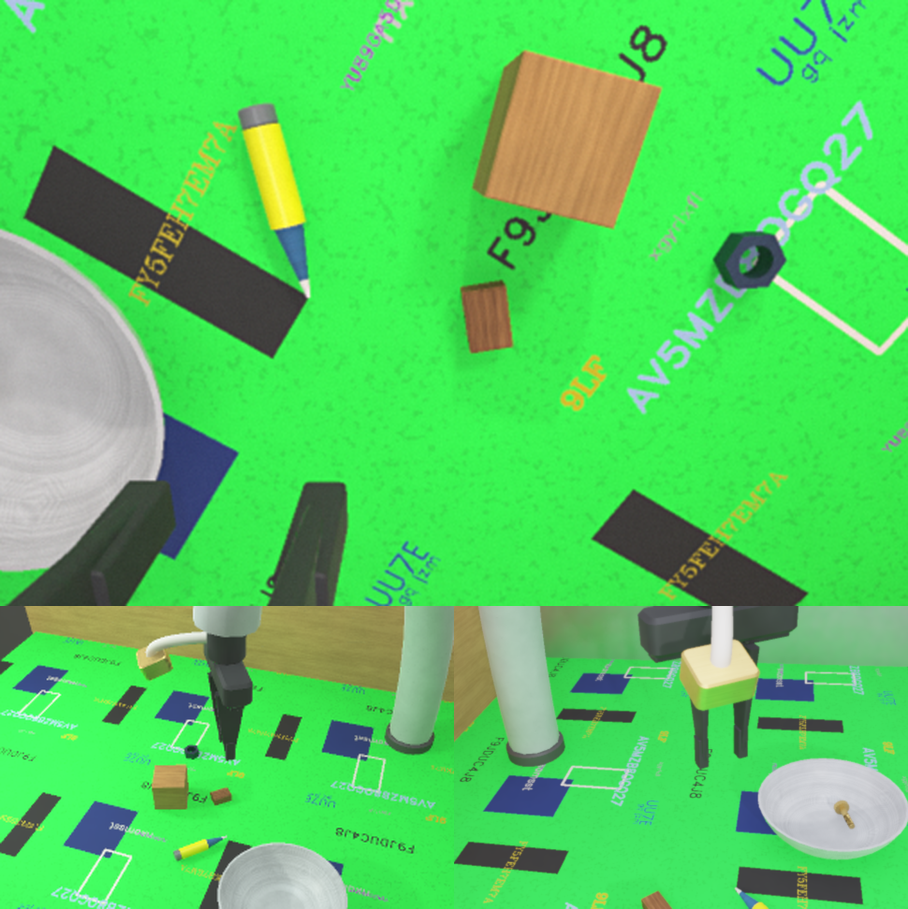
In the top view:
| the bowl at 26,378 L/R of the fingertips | Left |
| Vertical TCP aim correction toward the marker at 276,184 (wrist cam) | Up |
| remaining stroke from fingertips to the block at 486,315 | 16.8 centimeters |
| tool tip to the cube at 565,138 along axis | 13.1 centimeters |
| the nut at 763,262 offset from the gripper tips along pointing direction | 18.0 centimeters |
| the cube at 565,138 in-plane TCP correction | Right 9.7 centimeters, then up 7.7 centimeters |
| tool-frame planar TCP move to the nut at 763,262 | Right 21.0 centimeters, then up 1.9 centimeters |
